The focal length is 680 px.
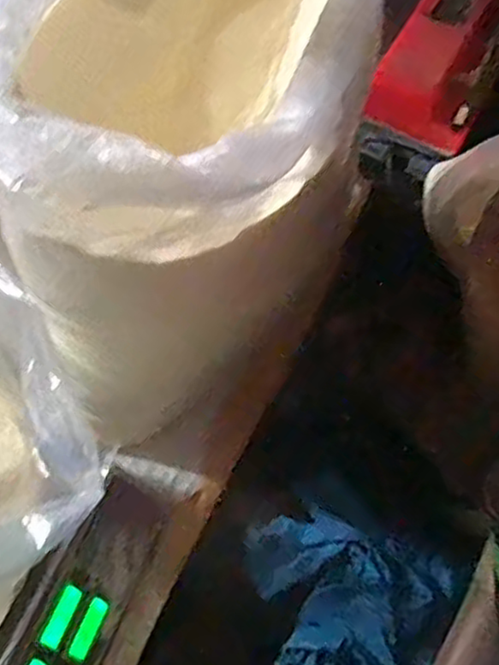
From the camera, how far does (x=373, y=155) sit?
37.86 inches

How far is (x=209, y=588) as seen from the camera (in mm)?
735

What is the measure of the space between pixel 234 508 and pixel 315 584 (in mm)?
113

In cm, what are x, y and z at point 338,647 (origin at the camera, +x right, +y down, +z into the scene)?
(8.2, 29.9, 68.2)

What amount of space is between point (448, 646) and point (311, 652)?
14.1 cm

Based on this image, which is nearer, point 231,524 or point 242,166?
point 242,166

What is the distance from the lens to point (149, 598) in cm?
71.8

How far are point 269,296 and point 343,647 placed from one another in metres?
0.361

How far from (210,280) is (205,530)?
272mm

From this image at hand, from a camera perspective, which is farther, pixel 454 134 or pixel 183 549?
pixel 454 134

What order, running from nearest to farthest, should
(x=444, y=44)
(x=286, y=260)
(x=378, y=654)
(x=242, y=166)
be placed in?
(x=242, y=166) → (x=378, y=654) → (x=286, y=260) → (x=444, y=44)

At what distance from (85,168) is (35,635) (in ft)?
1.528

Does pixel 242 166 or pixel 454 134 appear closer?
pixel 242 166

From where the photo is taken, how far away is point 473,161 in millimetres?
855

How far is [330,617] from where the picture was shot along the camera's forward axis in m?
0.698

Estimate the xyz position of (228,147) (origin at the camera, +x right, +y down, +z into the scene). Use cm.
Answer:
(-1.3, -10.9, 39.6)

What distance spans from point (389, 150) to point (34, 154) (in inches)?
25.82

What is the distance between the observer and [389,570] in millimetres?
727

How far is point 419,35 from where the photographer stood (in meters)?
0.925

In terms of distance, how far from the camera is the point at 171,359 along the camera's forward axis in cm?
72.8

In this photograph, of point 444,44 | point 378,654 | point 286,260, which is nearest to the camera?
point 378,654

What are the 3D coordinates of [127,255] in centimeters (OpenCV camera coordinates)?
(-8.5, -5.4, 46.5)

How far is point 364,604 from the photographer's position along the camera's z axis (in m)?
0.709
